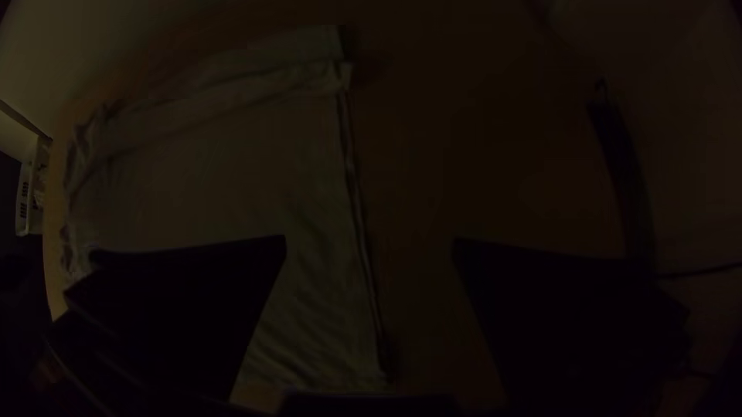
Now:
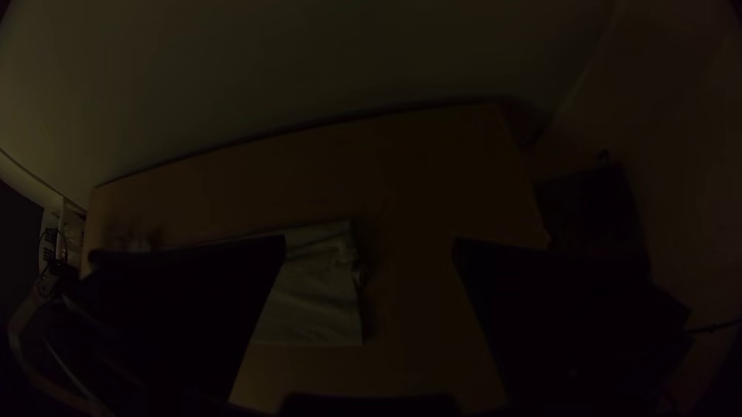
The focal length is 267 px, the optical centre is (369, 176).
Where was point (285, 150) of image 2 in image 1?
out of view
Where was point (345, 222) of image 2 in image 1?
[334, 29]
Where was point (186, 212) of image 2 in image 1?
[154, 70]
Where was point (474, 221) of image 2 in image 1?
[485, 35]
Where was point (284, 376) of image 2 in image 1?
[235, 240]
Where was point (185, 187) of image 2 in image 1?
[158, 50]
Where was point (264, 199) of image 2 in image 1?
[242, 30]
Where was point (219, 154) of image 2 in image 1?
[200, 13]
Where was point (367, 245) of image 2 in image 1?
[360, 48]
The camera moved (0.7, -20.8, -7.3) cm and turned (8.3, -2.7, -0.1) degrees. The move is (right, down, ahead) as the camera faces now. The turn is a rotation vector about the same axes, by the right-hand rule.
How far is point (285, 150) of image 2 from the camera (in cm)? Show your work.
In image 1: out of view, so can't triangulate
Estimated depth ≈ 46.2 cm
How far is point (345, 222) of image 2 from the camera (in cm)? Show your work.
In image 1: (334, 29)
Lens distortion: too large to triangulate
Estimated depth ≈ 39.0 cm
